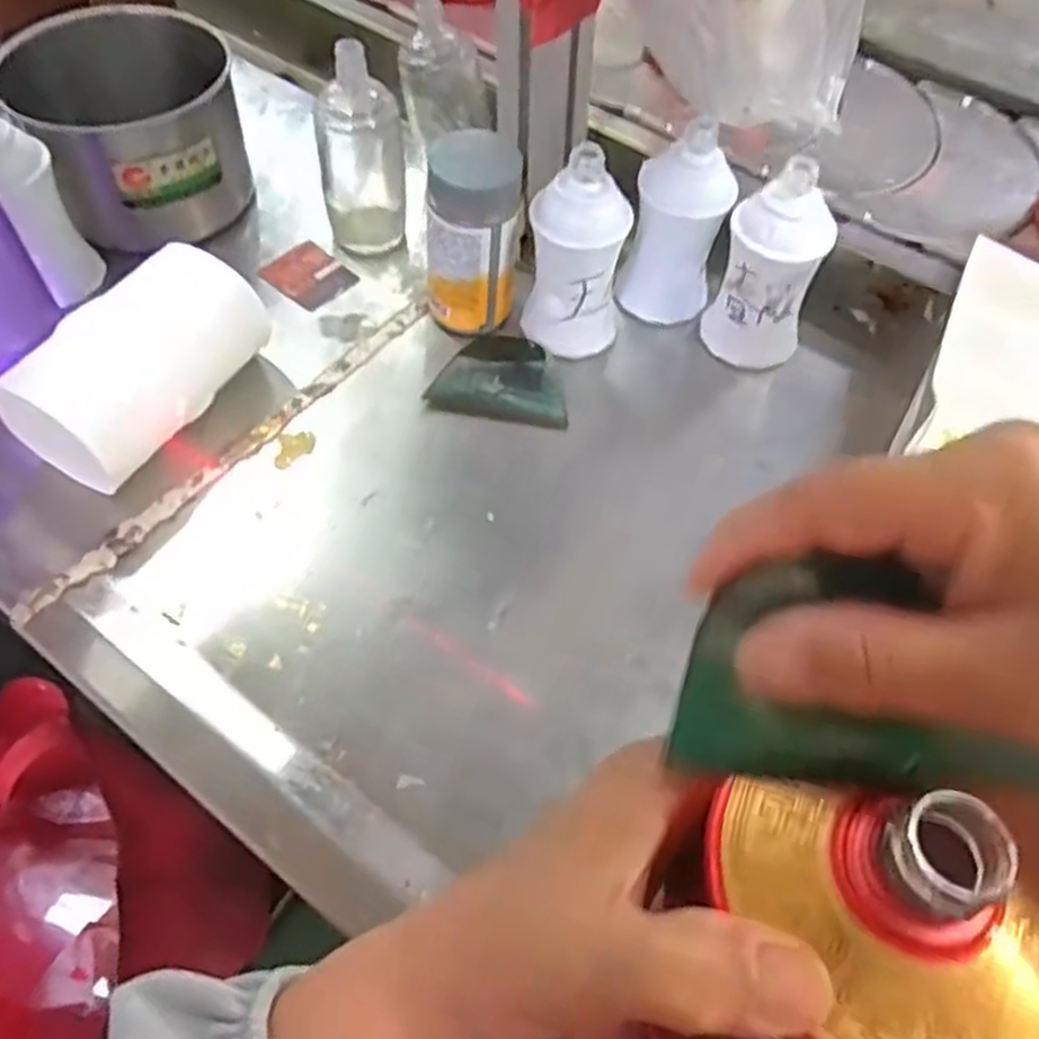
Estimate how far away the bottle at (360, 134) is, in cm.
54.0
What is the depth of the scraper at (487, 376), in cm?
50.1
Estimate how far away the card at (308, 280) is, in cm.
55.6
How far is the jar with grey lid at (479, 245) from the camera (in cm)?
49.2
